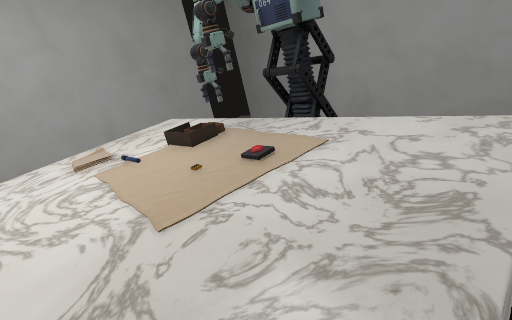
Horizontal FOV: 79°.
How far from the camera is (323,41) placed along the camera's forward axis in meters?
1.57

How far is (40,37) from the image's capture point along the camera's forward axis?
2595 mm

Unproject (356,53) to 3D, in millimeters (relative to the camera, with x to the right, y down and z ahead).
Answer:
(1065, -1128, 3270)

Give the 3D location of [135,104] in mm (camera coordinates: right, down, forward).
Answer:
(-1258, -580, 3224)

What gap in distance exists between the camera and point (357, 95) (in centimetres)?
345.2

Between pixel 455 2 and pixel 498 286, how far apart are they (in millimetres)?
2929

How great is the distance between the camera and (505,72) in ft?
8.26

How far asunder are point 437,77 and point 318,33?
1.89 metres

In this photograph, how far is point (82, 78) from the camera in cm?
284.8

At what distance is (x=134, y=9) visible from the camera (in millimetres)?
3132

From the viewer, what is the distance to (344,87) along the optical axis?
11.543 ft

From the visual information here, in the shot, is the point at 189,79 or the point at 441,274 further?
the point at 189,79

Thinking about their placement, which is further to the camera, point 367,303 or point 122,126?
point 122,126

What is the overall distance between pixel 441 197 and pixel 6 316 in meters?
0.84

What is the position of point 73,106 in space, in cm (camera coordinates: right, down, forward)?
(-166.4, -48.8, 281.5)

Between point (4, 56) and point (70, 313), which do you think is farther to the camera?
point (4, 56)

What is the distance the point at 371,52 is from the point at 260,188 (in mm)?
2872

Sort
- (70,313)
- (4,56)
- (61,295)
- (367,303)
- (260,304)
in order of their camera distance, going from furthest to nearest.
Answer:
(4,56) > (61,295) > (70,313) > (260,304) > (367,303)

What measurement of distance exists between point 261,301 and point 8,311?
1.602ft

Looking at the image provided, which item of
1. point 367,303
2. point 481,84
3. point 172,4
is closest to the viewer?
point 367,303

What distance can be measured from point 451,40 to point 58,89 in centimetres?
345.8

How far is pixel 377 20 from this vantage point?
9.855ft

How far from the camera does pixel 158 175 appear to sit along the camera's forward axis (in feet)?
3.59
